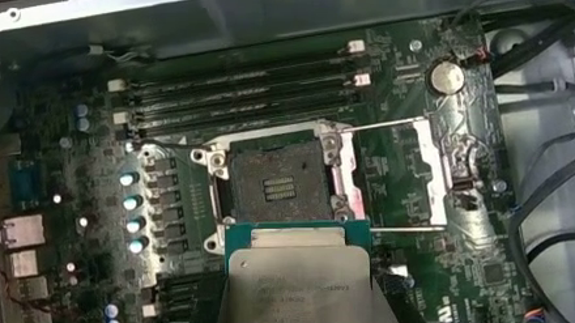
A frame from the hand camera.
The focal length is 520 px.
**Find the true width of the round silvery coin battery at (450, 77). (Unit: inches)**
Approx. 0.8 inches

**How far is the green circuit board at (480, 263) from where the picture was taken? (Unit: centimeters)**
Approx. 31.6 centimeters

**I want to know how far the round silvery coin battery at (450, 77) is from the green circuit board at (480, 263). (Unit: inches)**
Approx. 4.5 inches

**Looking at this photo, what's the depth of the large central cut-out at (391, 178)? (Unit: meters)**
Approx. 0.321 meters

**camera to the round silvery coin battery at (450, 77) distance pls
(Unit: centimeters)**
Approx. 32.0 centimeters

